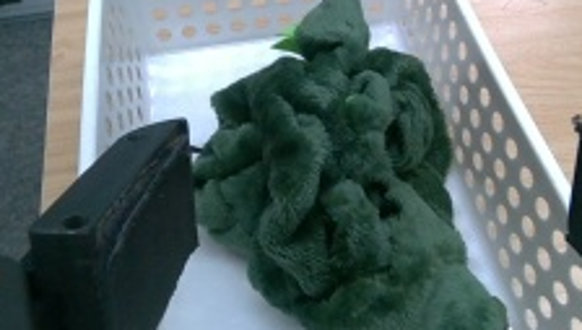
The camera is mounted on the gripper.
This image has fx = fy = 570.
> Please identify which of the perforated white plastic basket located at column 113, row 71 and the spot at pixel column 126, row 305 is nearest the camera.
the spot at pixel column 126, row 305
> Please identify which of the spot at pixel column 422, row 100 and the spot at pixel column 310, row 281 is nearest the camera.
the spot at pixel column 310, row 281
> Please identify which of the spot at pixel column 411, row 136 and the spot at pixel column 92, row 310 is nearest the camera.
the spot at pixel column 92, row 310
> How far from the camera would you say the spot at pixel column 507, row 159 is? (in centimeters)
23.0 cm
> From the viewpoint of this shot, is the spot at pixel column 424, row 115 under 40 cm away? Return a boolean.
true
